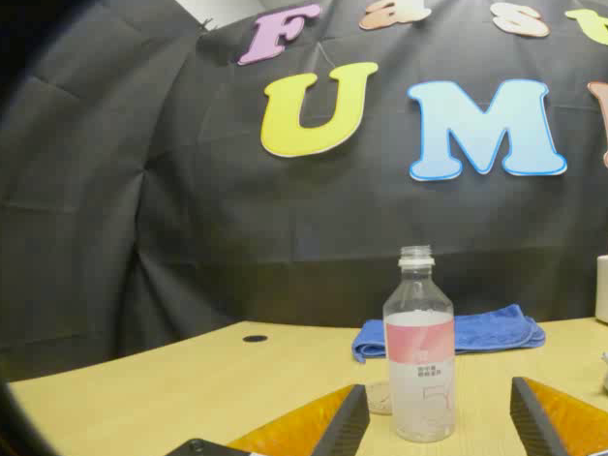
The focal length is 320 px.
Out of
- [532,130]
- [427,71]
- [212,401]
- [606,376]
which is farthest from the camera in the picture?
[427,71]

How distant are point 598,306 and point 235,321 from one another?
2.988ft

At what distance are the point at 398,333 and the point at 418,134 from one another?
1.916 ft

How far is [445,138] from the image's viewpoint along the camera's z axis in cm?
62.7

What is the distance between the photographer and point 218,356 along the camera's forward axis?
0.55m

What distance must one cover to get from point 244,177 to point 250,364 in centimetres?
52.9

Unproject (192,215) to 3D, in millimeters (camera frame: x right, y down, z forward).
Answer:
(-341, -46, 886)

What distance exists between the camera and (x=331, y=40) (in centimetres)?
81.2

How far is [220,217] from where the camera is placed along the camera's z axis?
0.84m

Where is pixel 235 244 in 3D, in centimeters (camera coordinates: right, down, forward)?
(-18.5, 4.5, 81.3)

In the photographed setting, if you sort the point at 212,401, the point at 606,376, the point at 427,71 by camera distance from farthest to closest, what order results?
the point at 427,71 → the point at 212,401 → the point at 606,376

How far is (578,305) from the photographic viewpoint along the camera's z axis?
46.0 cm

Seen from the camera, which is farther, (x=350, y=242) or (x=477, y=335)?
(x=350, y=242)

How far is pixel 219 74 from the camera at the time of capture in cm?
97.1

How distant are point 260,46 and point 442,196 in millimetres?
871

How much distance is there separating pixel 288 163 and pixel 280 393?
1.943 ft

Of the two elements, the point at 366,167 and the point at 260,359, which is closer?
the point at 260,359

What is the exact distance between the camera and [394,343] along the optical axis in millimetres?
228

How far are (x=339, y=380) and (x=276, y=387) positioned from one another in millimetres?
94

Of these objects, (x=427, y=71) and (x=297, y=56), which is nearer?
(x=427, y=71)

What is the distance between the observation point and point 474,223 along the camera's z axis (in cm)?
57.9

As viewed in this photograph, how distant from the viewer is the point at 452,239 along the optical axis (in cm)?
59.4

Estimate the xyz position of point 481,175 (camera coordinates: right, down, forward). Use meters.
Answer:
(0.376, -0.139, 0.584)
